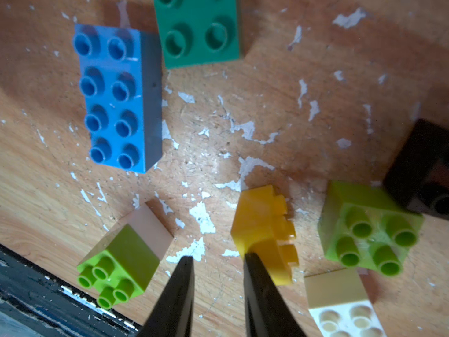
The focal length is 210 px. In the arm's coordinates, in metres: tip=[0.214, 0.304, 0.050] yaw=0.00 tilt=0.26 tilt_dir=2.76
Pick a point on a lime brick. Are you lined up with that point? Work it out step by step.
Lime brick: pixel (369, 227)
Going straight down, the gripper lands at: (234, 213)
Error right in the picture ~ 0.063 m
Error up in the picture ~ 0.019 m, ignoring height (the point only appears below the landing spot because of the viewpoint)
Picture right, in the arm's axes = (cos(yaw), sin(yaw)) = (cos(0.00), sin(0.00)) = (1.000, 0.000)
Picture up, in the arm's axes = (-sin(yaw), cos(yaw)) = (0.000, 1.000)
Move = error right * picture right + error up * picture up = 0.063 * (1.000, 0.000) + 0.019 * (0.000, 1.000) = (0.063, 0.019) m
Goal = tip + move = (0.214, 0.304) + (0.063, 0.019) = (0.277, 0.323) m
Distance to move = sqrt(0.063**2 + 0.019**2) = 0.066 m
Lined up (within 0.02 m)? 0.066 >= 0.02, so no
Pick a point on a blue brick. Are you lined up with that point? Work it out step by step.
Blue brick: pixel (118, 97)
Going straight down, the gripper lands at: (234, 213)
Error right in the picture ~ -0.054 m
Error up in the picture ~ 0.067 m
Picture right, in the arm's axes = (cos(yaw), sin(yaw)) = (cos(0.00), sin(0.00)) = (1.000, 0.000)
Picture up, in the arm's axes = (-sin(yaw), cos(yaw)) = (0.000, 1.000)
Move = error right * picture right + error up * picture up = -0.054 * (1.000, 0.000) + 0.067 * (0.000, 1.000) = (-0.054, 0.067) m
Goal = tip + move = (0.214, 0.304) + (-0.054, 0.067) = (0.160, 0.371) m
Distance to move = sqrt((-0.054)**2 + 0.067**2) = 0.086 m
Lined up (within 0.02 m)? 0.086 >= 0.02, so no
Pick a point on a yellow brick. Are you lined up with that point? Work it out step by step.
Yellow brick: pixel (265, 224)
Going straight down, the gripper lands at: (234, 213)
Error right in the picture ~ 0.018 m
Error up in the picture ~ 0.021 m, ignoring height (the point only appears below the landing spot because of the viewpoint)
Picture right, in the arm's axes = (cos(yaw), sin(yaw)) = (cos(0.00), sin(0.00)) = (1.000, 0.000)
Picture up, in the arm's axes = (-sin(yaw), cos(yaw)) = (0.000, 1.000)
Move = error right * picture right + error up * picture up = 0.018 * (1.000, 0.000) + 0.021 * (0.000, 1.000) = (0.018, 0.021) m
Goal = tip + move = (0.214, 0.304) + (0.018, 0.021) = (0.232, 0.325) m
Distance to move = sqrt(0.018**2 + 0.021**2) = 0.028 m
Lined up (within 0.02 m)? 0.028 >= 0.02, so no
